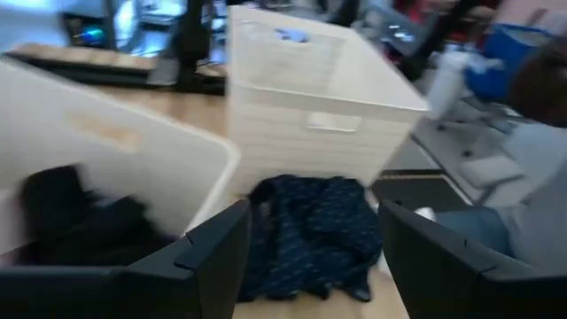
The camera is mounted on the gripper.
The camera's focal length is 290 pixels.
(1) Spatially speaking, is the cloth at pixel column 315, row 244 on the right-hand side of the gripper?
Solution: Yes.
(2) Keeping the white bin at pixel column 325, row 105 fixed, does the gripper need to slide rightward to come in line with it?
Solution: Yes.
(3) In the direction the gripper is pointing, would moving 10 centimetres take the fingertips beyond the cloth at pixel column 315, row 244?
Solution: No.
